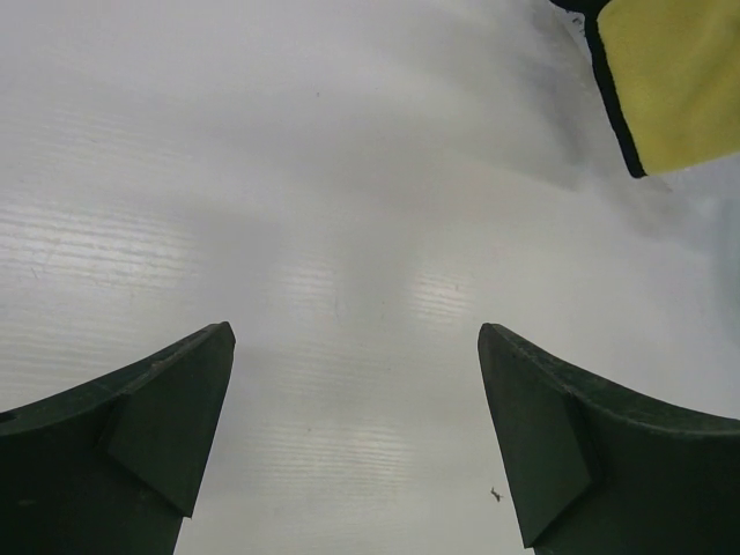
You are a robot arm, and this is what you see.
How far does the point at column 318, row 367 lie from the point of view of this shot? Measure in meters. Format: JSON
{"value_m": 0.272}
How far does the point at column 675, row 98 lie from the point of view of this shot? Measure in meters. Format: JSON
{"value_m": 0.294}
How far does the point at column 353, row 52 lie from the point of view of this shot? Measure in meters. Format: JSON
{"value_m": 0.296}
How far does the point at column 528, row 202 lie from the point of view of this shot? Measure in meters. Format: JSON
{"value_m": 0.352}
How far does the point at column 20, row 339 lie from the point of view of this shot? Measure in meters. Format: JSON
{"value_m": 0.211}
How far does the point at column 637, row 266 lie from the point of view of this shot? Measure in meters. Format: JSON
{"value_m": 0.402}
